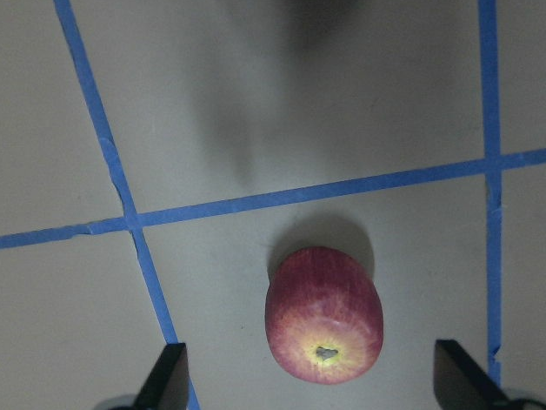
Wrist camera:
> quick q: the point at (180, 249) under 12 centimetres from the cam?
no
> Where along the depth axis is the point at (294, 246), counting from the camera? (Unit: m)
0.260 metres
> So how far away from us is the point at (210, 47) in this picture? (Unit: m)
0.221 metres
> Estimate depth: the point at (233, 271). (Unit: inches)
10.5 inches
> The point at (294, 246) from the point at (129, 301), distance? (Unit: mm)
119 millimetres
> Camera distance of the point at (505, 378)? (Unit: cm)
29.2 centimetres
